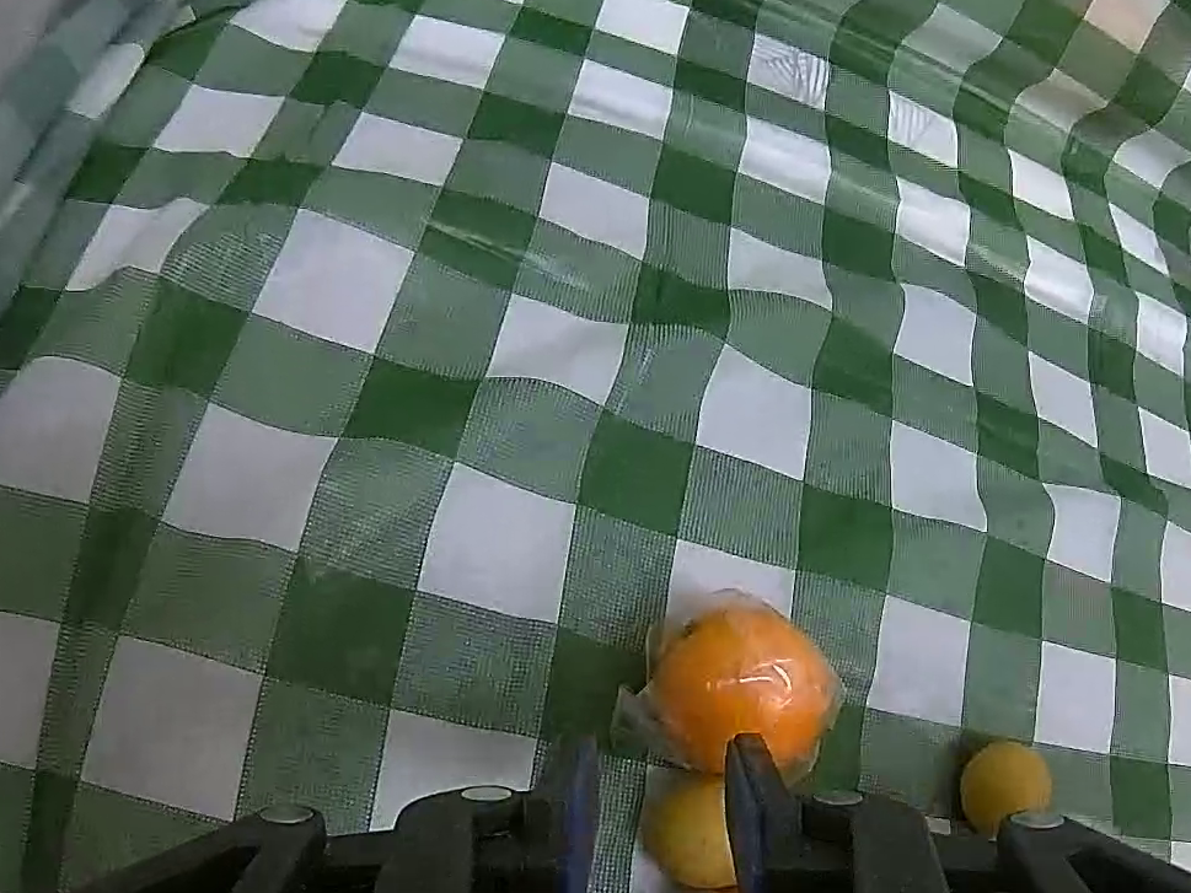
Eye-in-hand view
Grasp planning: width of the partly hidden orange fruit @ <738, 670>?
1.5 inches
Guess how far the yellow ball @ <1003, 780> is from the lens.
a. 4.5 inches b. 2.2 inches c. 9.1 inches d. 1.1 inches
c
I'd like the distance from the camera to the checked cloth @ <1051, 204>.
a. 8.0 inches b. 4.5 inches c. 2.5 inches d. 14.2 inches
d
